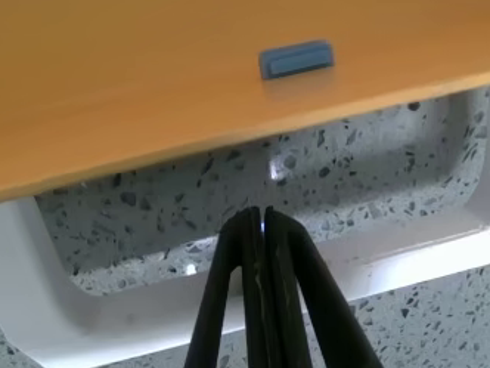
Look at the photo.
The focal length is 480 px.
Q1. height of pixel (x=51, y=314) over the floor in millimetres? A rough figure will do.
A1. 30 mm

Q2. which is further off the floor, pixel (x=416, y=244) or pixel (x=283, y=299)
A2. pixel (x=283, y=299)

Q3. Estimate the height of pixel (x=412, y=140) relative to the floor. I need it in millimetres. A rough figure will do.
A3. 0 mm

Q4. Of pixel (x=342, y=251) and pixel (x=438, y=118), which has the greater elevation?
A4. pixel (x=342, y=251)

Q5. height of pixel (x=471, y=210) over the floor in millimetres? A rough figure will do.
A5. 29 mm

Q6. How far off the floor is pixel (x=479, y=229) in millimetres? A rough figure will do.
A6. 36 mm

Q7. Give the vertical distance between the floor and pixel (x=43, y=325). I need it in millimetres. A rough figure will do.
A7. 30 mm

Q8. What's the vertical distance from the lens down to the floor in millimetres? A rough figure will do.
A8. 137 mm

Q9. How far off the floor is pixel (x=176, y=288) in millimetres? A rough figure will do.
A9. 24 mm

